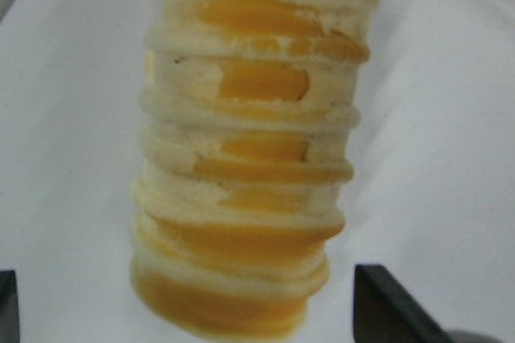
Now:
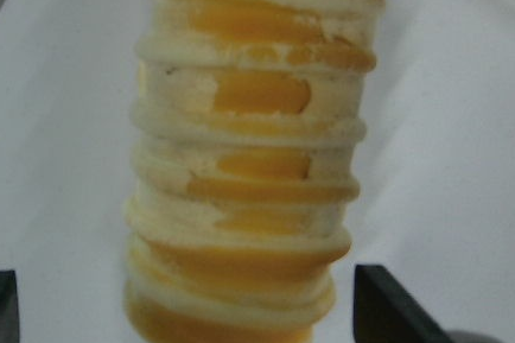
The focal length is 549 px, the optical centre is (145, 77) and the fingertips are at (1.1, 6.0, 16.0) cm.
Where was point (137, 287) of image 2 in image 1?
[144, 261]
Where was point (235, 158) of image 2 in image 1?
[239, 141]
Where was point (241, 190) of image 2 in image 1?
[244, 171]
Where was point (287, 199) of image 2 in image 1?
[286, 180]
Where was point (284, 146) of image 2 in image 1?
[284, 131]
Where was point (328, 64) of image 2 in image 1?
[325, 56]
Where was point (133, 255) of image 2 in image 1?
[141, 231]
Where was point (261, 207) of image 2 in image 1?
[262, 187]
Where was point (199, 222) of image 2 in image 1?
[205, 200]
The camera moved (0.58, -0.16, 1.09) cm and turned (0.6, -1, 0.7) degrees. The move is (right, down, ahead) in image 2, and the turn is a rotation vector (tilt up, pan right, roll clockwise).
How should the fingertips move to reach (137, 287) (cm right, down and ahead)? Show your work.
In image 1: (144, 261)
Lens distortion: small
Corrected for the turn = (144, 261) rotated by (-0.6, 1, -0.7) degrees = (156, 267)
Shift in y = 267 − 287 = -20 px
Pixels from centre = 267 − 77 = 190 px
Depth = (focal length × move down − pixels from centre × move ahead) / shift = (549 × (-0.16) − 190 × 1.09) / (-20) = (-87.84 − 207.1) / (-20) = -294.94 / (-20) = 14.7 cm
Right of the camera = (x − centre x) × depth / focal length = (137 − 145) × 14.7 / 549 = -0.2 cm
Down from the camera = (y − centre y) × depth / focal length = (287 − 77) × 14.7 / 549 = 5.6 cm
Offset = (right, down, depth) − fingertips = (-0.2, 5.6, 14.7) − (1.1, 6.0, 16.0) = (-1.3, -0.4, -1.3) cm
Would the fingertips close on that exact spot? yes
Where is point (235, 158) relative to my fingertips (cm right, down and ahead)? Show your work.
In image 1: (239, 141)
Lens distortion: small
Corrected for the turn = (239, 141) rotated by (-0.6, 1, -0.7) degrees = (250, 146)
Shift in x = 250 − 235 = 15 px
Pixels from centre = 250 − 145 = 105 px
Depth = (focal length × move right − pixels from centre × move ahead) / shift = (549 × 0.58 − 105 × 1.09) / 15 = (318.42 − 114.45) / 15 = 203.97 / 15 = 13.6 cm
Right of the camera = (x − centre x) × depth / focal length = (235 − 145) × 13.6 / 549 = 2.2 cm
Down from the camera = (y − centre y) × depth / focal length = (158 − 77) × 13.6 / 549 = 2.0 cm
Offset = (right, down, depth) − fingertips = (2.2, 2.0, 13.6) − (1.1, 6.0, 16.0) = (1.1, -4.0, -2.4) cm
Would the fingertips close on that exact spot? no
